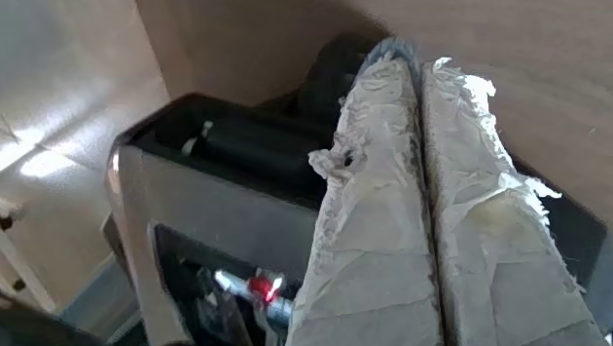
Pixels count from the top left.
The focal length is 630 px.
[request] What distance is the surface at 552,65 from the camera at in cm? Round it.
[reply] 53 centimetres
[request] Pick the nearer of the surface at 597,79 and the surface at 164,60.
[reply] the surface at 597,79
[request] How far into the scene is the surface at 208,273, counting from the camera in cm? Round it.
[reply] 61 centimetres
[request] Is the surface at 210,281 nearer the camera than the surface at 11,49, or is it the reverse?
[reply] the surface at 210,281
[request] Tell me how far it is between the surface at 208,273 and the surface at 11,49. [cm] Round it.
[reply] 75 centimetres
